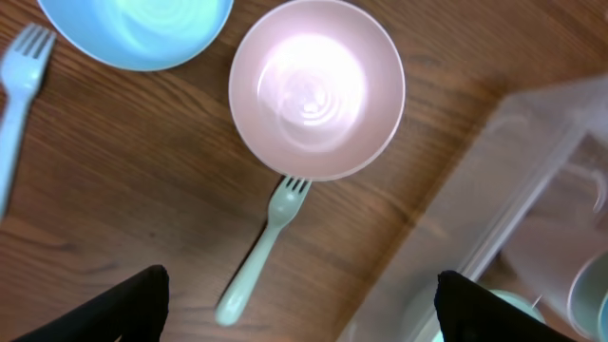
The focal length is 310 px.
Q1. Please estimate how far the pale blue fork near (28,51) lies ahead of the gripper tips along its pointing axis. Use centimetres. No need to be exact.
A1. 17 centimetres

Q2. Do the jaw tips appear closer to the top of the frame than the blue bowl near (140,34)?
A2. no

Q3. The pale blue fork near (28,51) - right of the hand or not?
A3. no

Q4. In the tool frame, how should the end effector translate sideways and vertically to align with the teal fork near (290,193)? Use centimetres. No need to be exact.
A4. 1 centimetre left, then 6 centimetres down

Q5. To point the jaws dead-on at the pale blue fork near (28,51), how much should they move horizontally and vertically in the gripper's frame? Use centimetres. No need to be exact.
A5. 20 centimetres left, then 5 centimetres up

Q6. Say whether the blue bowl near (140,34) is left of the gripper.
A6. yes

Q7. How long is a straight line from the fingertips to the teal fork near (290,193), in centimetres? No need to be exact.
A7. 16 centimetres

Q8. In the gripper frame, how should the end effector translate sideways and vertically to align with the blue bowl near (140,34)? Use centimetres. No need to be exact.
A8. 12 centimetres left, then 6 centimetres up

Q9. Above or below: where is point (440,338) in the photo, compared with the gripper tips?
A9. below

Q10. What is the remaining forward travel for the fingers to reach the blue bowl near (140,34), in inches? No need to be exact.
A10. 7 inches

